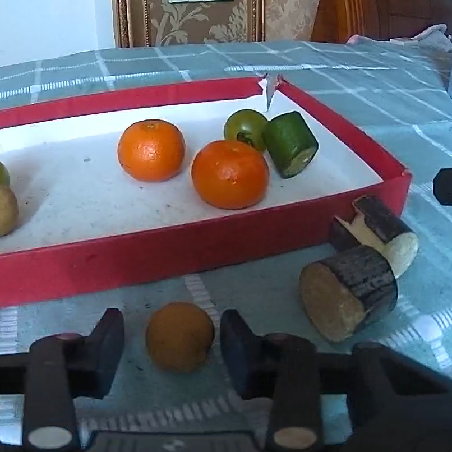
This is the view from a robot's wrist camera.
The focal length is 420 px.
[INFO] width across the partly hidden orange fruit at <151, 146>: 4.2 centimetres
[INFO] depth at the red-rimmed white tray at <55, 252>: 16.5 centimetres
